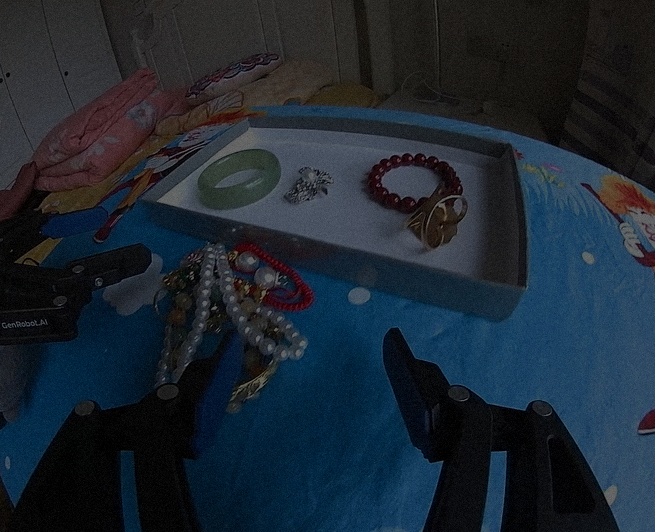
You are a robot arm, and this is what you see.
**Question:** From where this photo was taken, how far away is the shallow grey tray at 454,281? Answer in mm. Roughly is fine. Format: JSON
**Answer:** {"estimate_mm": 135}

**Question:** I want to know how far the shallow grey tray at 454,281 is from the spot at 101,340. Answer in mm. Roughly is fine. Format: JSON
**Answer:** {"estimate_mm": 233}

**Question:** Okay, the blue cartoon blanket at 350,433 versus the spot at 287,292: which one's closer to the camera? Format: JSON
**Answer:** {"estimate": "blue cartoon blanket at 350,433"}

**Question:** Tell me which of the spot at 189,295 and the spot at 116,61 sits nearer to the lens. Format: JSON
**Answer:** {"estimate": "spot at 189,295"}

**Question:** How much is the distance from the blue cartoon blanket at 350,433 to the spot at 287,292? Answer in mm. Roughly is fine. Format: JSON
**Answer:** {"estimate_mm": 88}

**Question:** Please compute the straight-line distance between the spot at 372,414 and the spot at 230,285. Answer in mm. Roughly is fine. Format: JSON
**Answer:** {"estimate_mm": 100}

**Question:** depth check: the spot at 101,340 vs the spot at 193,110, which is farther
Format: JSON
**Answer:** {"estimate": "spot at 193,110"}

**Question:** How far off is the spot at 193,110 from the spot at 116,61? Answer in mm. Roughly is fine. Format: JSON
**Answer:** {"estimate_mm": 1521}

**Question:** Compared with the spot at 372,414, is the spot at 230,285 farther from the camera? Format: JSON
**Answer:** {"estimate": true}

